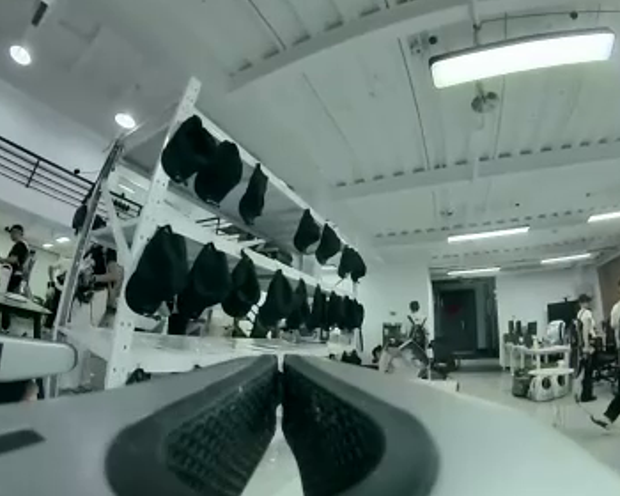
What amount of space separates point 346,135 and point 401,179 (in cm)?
96.5

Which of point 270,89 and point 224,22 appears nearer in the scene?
point 224,22

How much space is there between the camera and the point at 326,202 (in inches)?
135.22

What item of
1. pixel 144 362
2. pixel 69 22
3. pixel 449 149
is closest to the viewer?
pixel 144 362

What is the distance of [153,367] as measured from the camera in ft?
2.152

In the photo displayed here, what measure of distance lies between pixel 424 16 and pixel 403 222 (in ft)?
11.734

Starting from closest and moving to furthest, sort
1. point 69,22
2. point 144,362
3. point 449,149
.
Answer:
point 144,362, point 69,22, point 449,149

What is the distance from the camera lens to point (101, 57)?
1.478m

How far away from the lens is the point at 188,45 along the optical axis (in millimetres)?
1483

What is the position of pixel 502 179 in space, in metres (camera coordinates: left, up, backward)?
(-2.448, 0.805, -2.990)

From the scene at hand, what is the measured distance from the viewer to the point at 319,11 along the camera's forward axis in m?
1.303

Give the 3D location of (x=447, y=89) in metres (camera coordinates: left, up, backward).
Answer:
(-1.128, 1.231, -1.830)

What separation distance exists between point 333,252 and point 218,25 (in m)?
1.719

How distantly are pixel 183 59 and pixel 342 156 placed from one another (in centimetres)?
185.3

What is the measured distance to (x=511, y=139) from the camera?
228.3 cm

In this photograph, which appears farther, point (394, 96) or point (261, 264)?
point (394, 96)

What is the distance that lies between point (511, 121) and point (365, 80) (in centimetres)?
146.4

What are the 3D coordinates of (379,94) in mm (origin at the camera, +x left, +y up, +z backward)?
(-596, 1233, -1965)

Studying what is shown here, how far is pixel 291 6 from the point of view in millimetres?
1262

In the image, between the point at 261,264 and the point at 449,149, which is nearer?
the point at 261,264

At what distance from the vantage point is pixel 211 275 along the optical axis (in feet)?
2.625

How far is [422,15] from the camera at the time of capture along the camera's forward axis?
1.115 m

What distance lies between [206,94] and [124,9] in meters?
0.864
